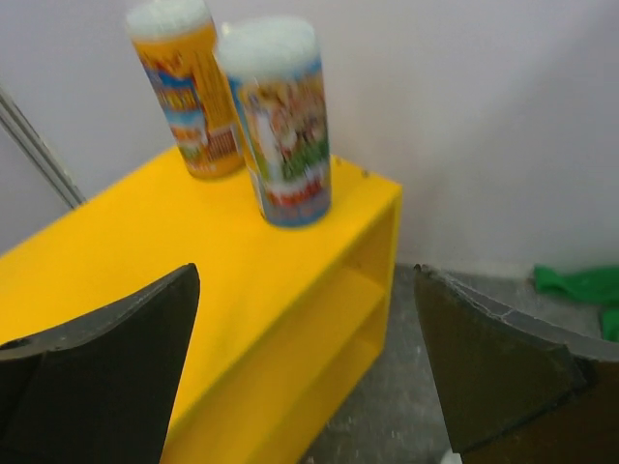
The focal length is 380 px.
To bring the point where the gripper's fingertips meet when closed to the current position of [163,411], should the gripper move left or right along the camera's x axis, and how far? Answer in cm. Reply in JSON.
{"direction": "left", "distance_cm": 4.2}

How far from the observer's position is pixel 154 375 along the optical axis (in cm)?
10.6

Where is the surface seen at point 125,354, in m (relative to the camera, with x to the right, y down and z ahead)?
(-0.044, 0.029, 0.089)

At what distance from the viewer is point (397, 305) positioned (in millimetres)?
646

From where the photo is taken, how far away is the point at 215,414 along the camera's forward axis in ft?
0.904

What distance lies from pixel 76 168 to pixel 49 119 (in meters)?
0.124

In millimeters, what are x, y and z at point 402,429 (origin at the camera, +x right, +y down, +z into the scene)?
(130, 273, 520)

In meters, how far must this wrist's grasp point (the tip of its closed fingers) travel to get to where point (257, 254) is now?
0.159

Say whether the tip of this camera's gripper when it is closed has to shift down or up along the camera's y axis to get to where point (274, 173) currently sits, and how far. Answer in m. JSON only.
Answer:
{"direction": "up", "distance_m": 0.059}

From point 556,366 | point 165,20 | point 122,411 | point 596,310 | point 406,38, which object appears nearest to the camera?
point 556,366

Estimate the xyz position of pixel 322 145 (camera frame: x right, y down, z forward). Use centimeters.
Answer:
(1.0, -6.4, 27.5)

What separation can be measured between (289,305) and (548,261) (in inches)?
21.73

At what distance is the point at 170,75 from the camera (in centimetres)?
28.8

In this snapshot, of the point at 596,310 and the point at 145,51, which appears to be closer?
the point at 145,51

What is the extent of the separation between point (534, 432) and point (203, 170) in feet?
1.101

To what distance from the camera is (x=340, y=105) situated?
1.650ft

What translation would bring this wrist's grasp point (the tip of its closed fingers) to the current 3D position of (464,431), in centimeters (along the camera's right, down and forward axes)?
(4.4, 3.7, -4.7)

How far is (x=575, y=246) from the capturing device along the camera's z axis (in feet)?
1.955

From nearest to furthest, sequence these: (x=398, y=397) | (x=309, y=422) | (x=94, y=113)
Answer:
(x=309, y=422) < (x=398, y=397) < (x=94, y=113)

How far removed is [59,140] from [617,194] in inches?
37.68

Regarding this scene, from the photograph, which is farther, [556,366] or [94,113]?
[94,113]

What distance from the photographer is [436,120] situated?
1.594 feet

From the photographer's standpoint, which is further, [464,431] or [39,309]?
[39,309]

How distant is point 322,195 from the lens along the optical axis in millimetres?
304

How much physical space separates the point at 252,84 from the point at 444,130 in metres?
0.348

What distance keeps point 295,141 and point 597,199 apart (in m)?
0.491

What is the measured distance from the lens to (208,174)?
36.3 centimetres
